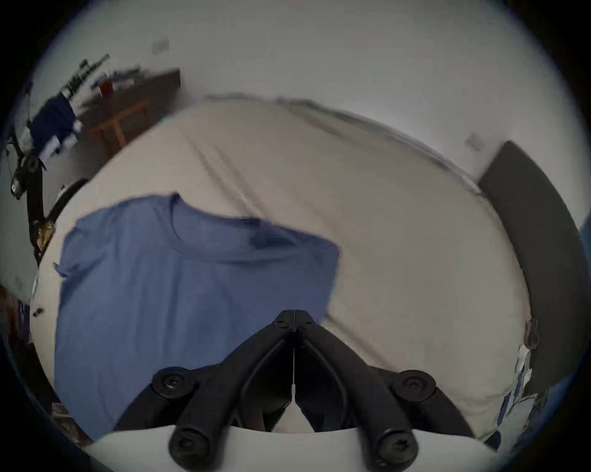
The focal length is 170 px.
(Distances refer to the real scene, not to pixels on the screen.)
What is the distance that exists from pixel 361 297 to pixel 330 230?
12.0 centimetres

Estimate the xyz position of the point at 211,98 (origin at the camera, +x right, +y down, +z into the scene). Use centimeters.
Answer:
(-49.0, -81.2, 73.1)

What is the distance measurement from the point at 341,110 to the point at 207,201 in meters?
0.912

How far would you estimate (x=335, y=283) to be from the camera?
0.236 m

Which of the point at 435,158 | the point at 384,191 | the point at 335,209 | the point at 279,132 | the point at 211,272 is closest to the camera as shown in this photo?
the point at 211,272

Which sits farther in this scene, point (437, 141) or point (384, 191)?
point (437, 141)

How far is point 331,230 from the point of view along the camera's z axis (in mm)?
291

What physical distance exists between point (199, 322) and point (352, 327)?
19.6 centimetres

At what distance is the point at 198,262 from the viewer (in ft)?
0.723

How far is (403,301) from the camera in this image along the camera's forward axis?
0.773 feet

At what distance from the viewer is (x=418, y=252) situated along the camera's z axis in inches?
11.83

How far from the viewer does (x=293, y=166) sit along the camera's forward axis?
0.383m

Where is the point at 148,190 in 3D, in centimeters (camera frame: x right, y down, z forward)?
(-31.5, -9.9, 27.8)

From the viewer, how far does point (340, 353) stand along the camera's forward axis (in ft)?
0.203

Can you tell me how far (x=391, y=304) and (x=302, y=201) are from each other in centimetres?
23.2

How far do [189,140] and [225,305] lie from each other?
48.8 cm

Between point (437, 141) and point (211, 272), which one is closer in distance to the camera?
point (211, 272)

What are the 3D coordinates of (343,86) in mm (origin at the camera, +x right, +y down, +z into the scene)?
(249, -788, 672)

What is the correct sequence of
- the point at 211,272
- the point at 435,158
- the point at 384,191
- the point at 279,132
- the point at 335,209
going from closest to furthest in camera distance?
the point at 211,272
the point at 335,209
the point at 384,191
the point at 279,132
the point at 435,158

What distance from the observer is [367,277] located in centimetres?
25.0

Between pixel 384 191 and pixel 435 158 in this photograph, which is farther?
pixel 435 158

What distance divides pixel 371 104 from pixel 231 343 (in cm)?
111.5

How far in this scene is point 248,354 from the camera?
0.063 m
